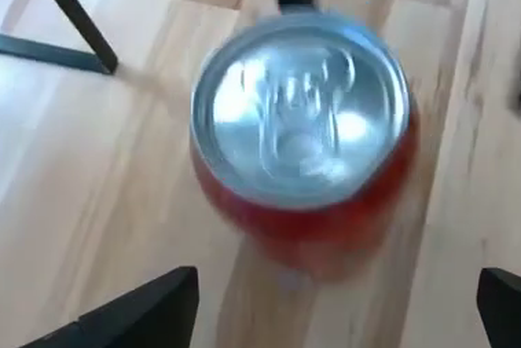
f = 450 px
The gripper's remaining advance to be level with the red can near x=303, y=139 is 0.012 m.
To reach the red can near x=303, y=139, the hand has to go left.
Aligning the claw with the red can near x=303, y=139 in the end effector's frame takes 0.010 m left and 0.035 m up.
